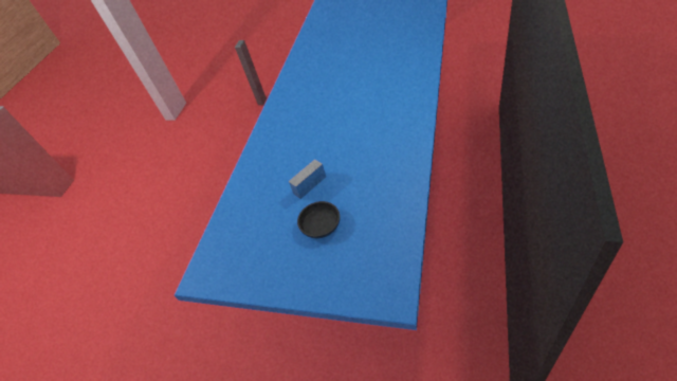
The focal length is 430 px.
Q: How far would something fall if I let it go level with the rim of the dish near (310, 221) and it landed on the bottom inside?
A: 1.8 centimetres.
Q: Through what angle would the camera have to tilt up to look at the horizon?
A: 48 degrees.
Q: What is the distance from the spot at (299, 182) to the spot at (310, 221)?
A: 10.8 centimetres.
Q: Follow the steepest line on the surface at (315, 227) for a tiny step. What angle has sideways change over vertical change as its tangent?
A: 90 degrees.
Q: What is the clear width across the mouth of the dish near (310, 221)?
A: 9.9 centimetres.
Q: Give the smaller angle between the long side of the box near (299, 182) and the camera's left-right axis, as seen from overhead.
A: 45 degrees.
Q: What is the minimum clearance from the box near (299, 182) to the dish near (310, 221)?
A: 5.0 centimetres.
